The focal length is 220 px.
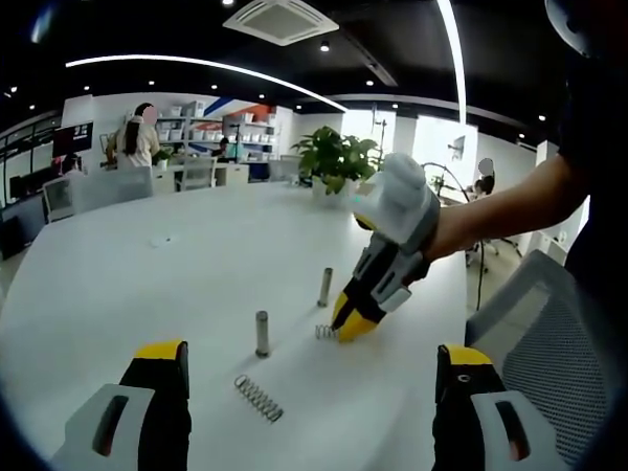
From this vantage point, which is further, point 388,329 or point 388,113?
point 388,113

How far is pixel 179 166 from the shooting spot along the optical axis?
94.02 inches

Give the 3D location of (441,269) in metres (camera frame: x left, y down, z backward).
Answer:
(-0.298, 0.077, -0.455)

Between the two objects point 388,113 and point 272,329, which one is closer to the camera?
point 272,329

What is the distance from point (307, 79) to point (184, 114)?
304.2cm

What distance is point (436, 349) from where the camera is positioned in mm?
228

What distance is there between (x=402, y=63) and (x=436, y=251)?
4.548 metres

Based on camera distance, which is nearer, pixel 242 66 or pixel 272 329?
pixel 272 329

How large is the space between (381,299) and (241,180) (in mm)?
3234

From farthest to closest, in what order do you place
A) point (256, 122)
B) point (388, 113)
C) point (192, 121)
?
point (256, 122), point (388, 113), point (192, 121)

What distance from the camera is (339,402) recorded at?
0.161 m

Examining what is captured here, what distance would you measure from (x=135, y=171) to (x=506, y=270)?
4.133 meters

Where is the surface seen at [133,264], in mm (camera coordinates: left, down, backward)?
(346, 50, -318)

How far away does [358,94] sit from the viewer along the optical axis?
4833mm

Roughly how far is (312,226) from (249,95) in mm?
6053

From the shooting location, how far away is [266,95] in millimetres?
5366

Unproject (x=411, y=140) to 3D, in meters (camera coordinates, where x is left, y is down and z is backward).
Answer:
(-2.366, -2.336, -4.690)

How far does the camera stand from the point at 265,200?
0.899 m

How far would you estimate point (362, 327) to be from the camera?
8.44 inches

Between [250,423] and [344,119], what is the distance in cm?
677.5

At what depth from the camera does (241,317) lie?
0.845ft

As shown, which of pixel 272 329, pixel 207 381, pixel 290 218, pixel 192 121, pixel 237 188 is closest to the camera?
pixel 207 381

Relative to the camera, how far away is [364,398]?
0.166 m
